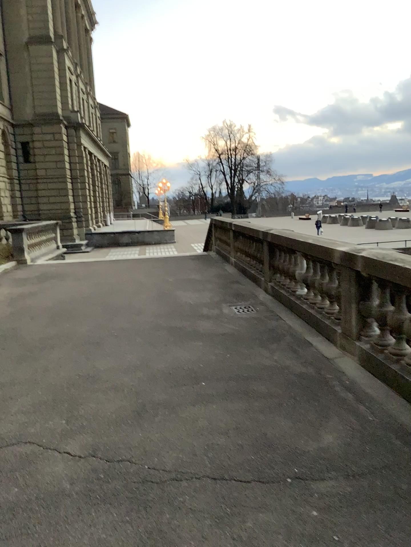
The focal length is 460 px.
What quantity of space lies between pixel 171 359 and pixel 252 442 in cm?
167

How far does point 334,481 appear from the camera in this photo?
2.59m

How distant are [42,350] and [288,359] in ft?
8.36

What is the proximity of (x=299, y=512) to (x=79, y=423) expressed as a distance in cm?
166

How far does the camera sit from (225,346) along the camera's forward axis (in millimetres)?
4875

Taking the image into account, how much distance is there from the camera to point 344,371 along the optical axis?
13.7ft

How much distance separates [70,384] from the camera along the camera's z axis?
392 cm

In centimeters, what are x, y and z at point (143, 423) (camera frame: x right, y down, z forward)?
(-43, 110, 322)

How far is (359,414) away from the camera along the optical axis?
132 inches

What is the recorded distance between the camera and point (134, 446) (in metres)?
2.92

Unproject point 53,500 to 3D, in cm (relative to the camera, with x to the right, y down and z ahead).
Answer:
(-80, 123, 240)

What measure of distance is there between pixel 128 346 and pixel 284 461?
8.18ft

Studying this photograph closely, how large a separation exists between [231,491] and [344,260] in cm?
255

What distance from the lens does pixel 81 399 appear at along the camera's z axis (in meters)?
3.62

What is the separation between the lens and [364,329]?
4.37 m

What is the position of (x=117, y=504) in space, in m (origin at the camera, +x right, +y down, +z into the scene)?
(-0.45, 1.23, 2.37)

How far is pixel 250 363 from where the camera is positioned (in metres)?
4.39
